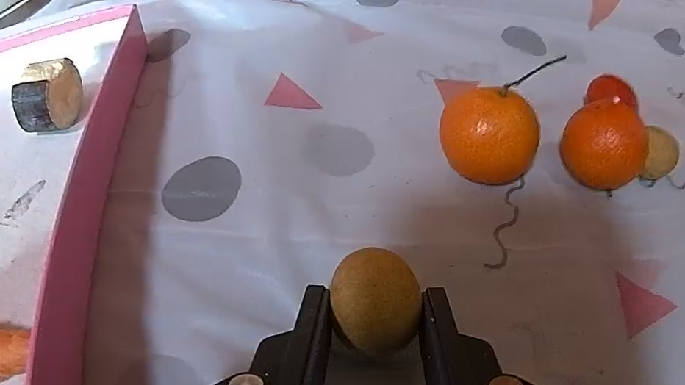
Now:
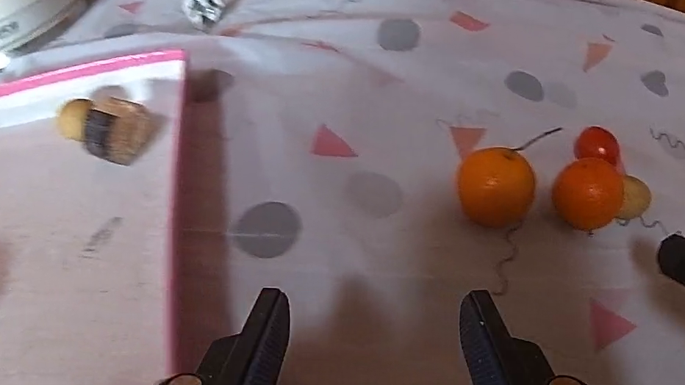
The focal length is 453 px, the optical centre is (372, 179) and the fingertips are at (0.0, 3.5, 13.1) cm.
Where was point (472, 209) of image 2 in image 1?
[460, 163]
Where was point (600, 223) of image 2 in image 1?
[621, 180]
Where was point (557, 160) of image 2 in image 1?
[565, 114]
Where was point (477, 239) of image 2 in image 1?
[467, 200]
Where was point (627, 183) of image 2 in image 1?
[651, 133]
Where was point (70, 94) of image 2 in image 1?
[19, 63]
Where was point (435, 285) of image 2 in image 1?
[410, 253]
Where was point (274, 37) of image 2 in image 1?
out of view
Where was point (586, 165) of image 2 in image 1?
[600, 108]
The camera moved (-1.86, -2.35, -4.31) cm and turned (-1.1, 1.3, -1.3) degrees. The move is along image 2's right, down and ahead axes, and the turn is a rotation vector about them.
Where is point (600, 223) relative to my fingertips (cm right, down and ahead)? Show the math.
Same point in image 1: (621, 180)
Lens distortion: too large to triangulate
Estimated depth ≈ 21.1 cm
Right of the camera ≈ 11.7 cm
Down from the camera ≈ 2.3 cm
Offset = (right, down, depth) - fingertips = (11.7, 2.3, 21.1) - (0.0, 3.5, 13.1) = (11.7, -1.2, 8.0) cm
Would closing now pinch that exact spot? no
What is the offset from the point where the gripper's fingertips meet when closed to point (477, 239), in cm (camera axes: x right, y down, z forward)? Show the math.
Same point in image 1: (467, 200)
Lens distortion: small
Corrected for the turn = (467, 200) rotated by (1.1, -1.3, 1.3) degrees = (456, 193)
Disparity in y = 193 - 239 = -46 px
Pixels from centre = 193 - 179 = 14 px
Depth = (focal length × move down - pixels from centre × move ahead) / disparity = (453 × (-2.35) - 14 × (-4.31)) / (-46) = (-1064.55 - (-60.34)) / (-46) = -1004.21 / (-46) = 21.8 cm
Right of the camera ≈ 5.2 cm
Down from the camera ≈ 3.0 cm
Offset = (right, down, depth) - fingertips = (5.2, 3.0, 21.8) - (0.0, 3.5, 13.1) = (5.2, -0.5, 8.7) cm
Would closing now pinch that exact spot? no
